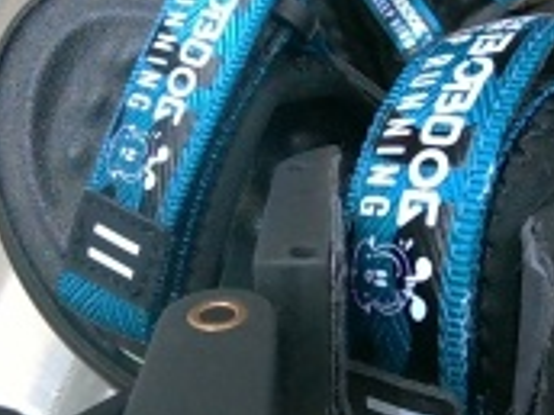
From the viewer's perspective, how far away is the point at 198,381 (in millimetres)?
69

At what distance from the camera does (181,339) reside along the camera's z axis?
76mm

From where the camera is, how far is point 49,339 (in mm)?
324

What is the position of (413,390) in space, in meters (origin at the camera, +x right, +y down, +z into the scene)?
(0.018, 0.024, 0.089)

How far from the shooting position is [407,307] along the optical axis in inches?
3.60

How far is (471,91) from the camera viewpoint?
0.309ft

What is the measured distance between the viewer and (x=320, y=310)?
8.6 cm

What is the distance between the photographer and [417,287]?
9.0 centimetres

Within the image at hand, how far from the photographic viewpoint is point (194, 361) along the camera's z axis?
0.072 metres

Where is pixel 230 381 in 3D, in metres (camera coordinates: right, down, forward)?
(-0.004, 0.017, 0.069)

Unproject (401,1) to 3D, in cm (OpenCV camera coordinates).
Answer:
(5.0, -8.3, 27.9)

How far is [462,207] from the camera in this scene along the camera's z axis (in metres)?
0.088

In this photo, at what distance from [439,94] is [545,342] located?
3.7cm
